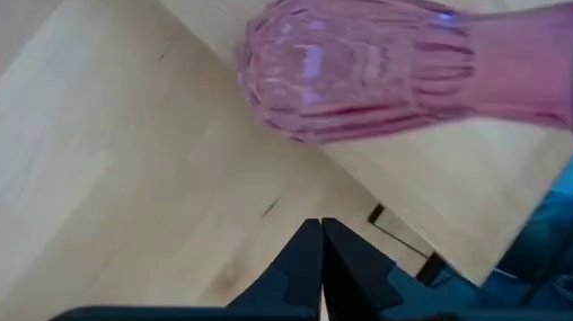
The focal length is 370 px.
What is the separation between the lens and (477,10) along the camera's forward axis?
22.6cm

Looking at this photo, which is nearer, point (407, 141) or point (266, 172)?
point (407, 141)

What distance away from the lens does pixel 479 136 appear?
25.2 centimetres

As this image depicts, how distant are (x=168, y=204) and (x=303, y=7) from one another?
0.225 metres

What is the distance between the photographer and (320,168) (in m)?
0.375

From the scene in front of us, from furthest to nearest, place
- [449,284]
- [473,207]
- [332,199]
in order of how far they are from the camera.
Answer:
[449,284] → [332,199] → [473,207]

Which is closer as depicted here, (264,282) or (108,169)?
(264,282)

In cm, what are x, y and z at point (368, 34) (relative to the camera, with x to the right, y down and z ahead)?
(3.1, -4.8, 14.1)

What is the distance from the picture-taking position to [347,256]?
0.079m

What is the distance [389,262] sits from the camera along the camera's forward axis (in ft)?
0.243

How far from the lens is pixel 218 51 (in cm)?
17.1

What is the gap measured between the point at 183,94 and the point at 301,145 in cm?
12.3

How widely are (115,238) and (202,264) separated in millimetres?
83

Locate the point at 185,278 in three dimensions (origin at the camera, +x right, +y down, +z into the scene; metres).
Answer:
(-0.097, 0.113, 0.345)

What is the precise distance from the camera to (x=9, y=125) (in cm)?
26.5

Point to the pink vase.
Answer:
(354, 64)

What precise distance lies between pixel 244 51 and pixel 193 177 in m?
0.176

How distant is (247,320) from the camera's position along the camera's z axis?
35 millimetres
